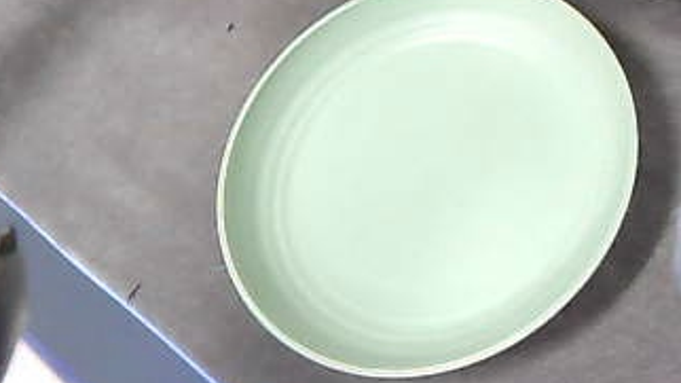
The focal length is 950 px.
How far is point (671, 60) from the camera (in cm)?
42.9
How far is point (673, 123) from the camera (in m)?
0.412
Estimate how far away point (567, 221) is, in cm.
40.0
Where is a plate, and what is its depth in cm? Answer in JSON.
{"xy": [432, 168], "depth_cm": 44.5}
